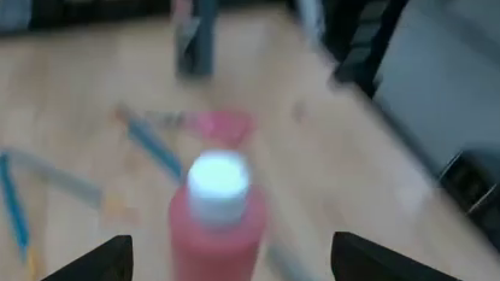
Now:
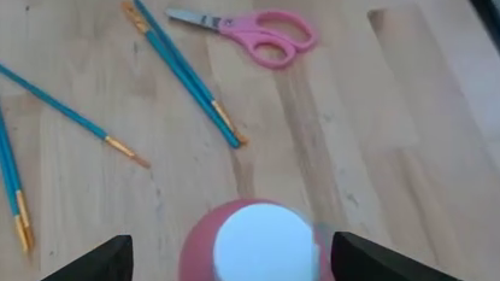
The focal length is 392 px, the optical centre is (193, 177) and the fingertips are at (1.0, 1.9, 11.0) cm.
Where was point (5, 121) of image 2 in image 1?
[17, 194]
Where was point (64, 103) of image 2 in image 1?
[66, 180]
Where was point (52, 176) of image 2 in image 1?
[56, 233]
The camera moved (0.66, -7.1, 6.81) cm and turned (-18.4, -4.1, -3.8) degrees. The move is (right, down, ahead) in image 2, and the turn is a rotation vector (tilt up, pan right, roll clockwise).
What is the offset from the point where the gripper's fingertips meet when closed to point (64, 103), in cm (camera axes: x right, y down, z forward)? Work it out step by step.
In image 1: (66, 180)
Lens distortion: small
With the camera's turn undone = (66, 180) rotated by (18.4, 4.1, 3.8) degrees = (95, 43)
Shift in y = 43 - 103 = -60 px
Pixels from centre = 43 - 177 = -134 px
Depth = (focal length * move down - pixels from centre * move ahead) / shift = (392 * (-7.1) - (-134) * 6.81) / (-60) = (-2783.2 - (-912.54)) / (-60) = -1870.66 / (-60) = 31.2 cm
Right of the camera = (x - centre x) * depth / focal length = (64 - 193) * 31.2 / 392 = -10.3 cm
Down from the camera = (y - centre y) * depth / focal length = (103 - 177) * 31.2 / 392 = -5.9 cm
From the fingertips = (right, down, depth) - fingertips = (-10.3, -5.9, 31.2) - (1.0, 1.9, 11.0) = (-11.3, -7.8, 20.2) cm
Would closing now pinch that exact spot? no
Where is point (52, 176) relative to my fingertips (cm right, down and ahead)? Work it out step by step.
In image 1: (56, 233)
Lens distortion: small
With the camera's turn undone = (56, 233) rotated by (18.4, 4.1, 3.8) degrees = (87, 98)
Shift in y = 98 - 176 = -78 px
Pixels from centre = 98 - 177 = -79 px
Depth = (focal length * move down - pixels from centre * move ahead) / shift = (392 * (-7.1) - (-79) * 6.81) / (-78) = (-2783.2 - (-537.99)) / (-78) = -2245.21 / (-78) = 28.8 cm
Right of the camera = (x - centre x) * depth / focal length = (52 - 193) * 28.8 / 392 = -10.4 cm
Down from the camera = (y - centre y) * depth / focal length = (176 - 177) * 28.8 / 392 = -0.1 cm
From the fingertips = (right, down, depth) - fingertips = (-10.4, -0.1, 28.8) - (1.0, 1.9, 11.0) = (-11.4, -2.0, 17.8) cm
Would closing now pinch that exact spot? no
